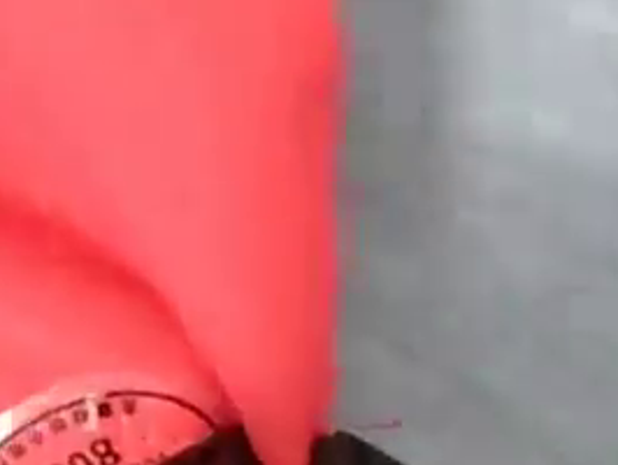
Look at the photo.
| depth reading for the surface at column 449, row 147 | 6 inches |
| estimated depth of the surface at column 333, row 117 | 5 inches |
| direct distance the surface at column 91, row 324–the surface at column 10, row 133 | 1 inch |
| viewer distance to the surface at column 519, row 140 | 6 inches |
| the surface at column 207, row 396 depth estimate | 6 inches |
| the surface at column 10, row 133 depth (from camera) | 5 inches |
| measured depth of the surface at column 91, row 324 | 6 inches |
